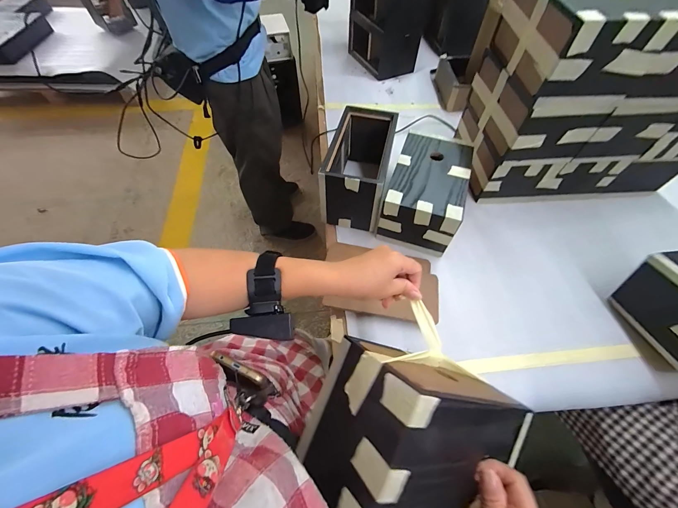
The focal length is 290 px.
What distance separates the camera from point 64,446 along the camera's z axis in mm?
140

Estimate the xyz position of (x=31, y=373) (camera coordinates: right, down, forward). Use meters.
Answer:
(-0.159, 0.062, 0.147)

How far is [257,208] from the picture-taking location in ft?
4.23

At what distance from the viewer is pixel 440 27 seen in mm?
984

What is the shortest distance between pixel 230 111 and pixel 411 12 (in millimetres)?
589

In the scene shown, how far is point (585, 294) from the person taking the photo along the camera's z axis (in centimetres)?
52.4

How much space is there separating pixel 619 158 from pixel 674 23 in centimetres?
24.4

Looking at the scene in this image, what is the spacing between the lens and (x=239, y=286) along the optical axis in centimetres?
31.2

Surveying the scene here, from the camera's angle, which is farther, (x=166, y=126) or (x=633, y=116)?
(x=166, y=126)

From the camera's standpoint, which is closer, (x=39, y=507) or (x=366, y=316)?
(x=39, y=507)

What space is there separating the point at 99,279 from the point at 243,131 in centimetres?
84.7

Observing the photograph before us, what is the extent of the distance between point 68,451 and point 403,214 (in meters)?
0.46

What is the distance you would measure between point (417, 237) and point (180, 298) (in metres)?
0.40

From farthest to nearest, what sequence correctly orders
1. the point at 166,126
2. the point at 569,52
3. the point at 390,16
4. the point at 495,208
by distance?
the point at 166,126
the point at 390,16
the point at 495,208
the point at 569,52

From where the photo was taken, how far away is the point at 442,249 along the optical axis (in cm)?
53.4

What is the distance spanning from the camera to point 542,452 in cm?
99.4

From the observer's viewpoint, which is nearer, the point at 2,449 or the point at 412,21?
the point at 2,449

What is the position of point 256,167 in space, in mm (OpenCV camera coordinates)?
(-323, -337, 1110)

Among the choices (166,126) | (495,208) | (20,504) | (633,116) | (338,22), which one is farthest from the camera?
(166,126)

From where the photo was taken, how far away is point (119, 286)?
23.3 centimetres

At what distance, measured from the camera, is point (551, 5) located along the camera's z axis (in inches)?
15.85

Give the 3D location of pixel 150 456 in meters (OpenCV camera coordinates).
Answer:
(-0.110, 0.118, 0.166)

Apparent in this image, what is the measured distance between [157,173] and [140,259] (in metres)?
1.76
